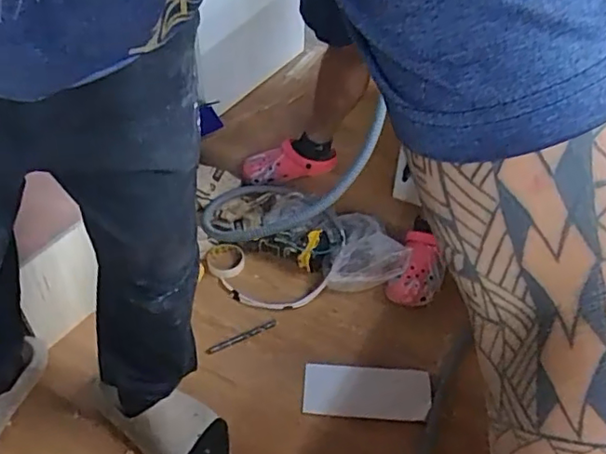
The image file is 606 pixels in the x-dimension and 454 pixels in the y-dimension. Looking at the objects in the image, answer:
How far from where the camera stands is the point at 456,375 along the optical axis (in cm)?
112.9

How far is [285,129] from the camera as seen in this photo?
1725 mm

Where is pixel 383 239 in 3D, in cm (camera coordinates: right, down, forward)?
(17.7, 2.8, 130.8)

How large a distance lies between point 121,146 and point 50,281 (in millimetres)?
597

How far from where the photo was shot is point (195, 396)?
1109 millimetres

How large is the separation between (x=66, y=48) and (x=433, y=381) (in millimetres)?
994

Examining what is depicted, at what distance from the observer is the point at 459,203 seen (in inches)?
9.20

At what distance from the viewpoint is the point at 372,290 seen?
1.32m

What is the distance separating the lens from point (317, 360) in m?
1.20

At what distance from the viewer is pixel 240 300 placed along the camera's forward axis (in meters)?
1.28

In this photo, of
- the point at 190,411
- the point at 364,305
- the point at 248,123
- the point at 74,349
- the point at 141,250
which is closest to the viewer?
the point at 141,250

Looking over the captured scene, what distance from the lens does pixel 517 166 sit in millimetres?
216

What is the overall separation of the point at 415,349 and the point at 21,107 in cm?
87.4

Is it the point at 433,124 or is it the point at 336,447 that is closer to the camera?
the point at 433,124

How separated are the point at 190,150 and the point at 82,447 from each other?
65.5cm

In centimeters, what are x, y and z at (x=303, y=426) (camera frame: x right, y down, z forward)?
(0.0, 36.5, 109.2)

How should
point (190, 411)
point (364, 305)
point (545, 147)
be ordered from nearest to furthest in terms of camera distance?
point (545, 147)
point (190, 411)
point (364, 305)

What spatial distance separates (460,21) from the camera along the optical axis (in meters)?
0.21

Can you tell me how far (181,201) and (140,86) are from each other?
0.15 metres

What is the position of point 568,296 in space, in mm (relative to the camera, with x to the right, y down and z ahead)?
(100, 26, 225)

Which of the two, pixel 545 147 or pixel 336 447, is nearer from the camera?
pixel 545 147

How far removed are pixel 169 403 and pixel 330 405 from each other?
0.30 m

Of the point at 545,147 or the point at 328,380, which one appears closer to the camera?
the point at 545,147
